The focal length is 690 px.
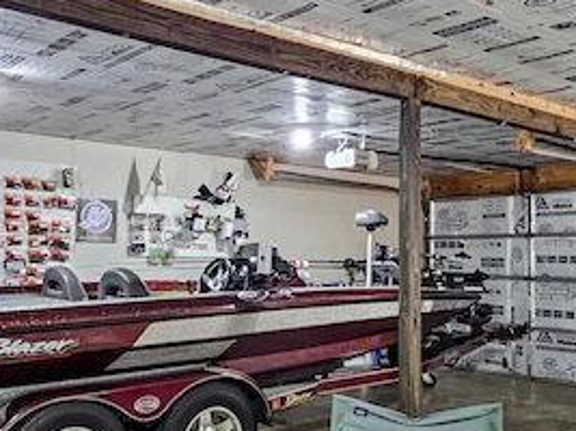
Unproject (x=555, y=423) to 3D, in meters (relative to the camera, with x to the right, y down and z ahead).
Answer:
(2.28, 1.77, 5.72)

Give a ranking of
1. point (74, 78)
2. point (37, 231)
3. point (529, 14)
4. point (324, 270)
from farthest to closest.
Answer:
point (324, 270)
point (37, 231)
point (74, 78)
point (529, 14)

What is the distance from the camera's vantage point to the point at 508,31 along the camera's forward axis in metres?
3.61

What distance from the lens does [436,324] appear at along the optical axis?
5.71 metres

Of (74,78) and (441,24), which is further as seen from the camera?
(74,78)

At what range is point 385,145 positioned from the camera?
7070mm

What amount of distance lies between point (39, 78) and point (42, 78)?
0.6 inches

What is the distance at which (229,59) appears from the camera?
339cm

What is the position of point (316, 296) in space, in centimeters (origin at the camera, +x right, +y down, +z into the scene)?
(19, 54, 459)

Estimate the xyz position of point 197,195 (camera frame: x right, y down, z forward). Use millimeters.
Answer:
(-953, -217, 7413)

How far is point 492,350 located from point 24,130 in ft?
19.1

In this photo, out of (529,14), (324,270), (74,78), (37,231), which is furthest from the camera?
(324,270)

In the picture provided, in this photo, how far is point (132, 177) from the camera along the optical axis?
277 inches

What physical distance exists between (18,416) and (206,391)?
102 centimetres

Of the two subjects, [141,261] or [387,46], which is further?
[141,261]

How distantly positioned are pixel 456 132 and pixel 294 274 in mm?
2089

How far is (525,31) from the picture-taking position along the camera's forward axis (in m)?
3.61

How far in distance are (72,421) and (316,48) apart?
230 centimetres

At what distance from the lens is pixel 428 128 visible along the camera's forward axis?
618cm

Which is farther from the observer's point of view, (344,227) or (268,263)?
(344,227)

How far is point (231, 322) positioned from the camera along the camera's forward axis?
4.08m

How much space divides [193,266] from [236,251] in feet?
1.84

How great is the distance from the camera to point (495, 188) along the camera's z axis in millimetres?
8503
